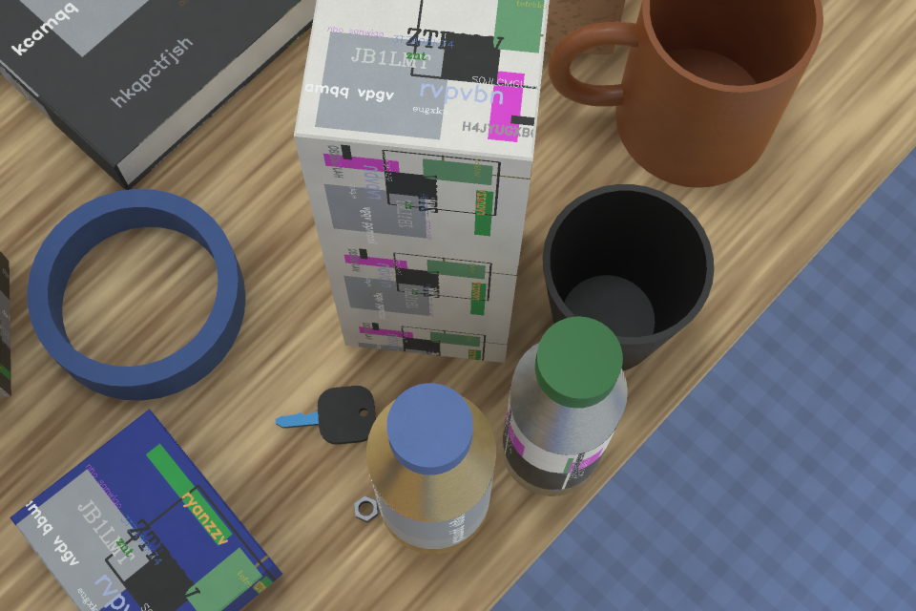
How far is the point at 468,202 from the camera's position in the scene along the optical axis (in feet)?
1.447

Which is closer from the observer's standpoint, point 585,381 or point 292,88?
point 585,381

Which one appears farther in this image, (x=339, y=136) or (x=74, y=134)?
(x=74, y=134)

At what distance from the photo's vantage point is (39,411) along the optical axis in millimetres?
601

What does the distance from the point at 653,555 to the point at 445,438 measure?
0.874m

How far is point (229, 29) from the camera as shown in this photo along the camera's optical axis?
633mm

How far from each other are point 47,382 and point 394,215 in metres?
0.231

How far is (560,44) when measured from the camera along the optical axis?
58.4cm

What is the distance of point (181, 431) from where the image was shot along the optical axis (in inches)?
23.55

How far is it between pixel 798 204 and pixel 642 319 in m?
0.098

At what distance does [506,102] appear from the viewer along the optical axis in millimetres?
411

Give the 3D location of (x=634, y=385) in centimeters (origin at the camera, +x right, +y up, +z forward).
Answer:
(8.1, -3.6, 60.7)

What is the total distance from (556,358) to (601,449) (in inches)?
3.00

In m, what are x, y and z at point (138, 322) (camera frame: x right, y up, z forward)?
(-0.148, -0.008, 0.615)

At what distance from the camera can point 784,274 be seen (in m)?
0.625

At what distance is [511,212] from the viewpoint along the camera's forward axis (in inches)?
17.50

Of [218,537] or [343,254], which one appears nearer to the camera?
[343,254]

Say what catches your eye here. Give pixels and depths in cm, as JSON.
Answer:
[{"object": "nut", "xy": [369, 516], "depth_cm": 58.1}]
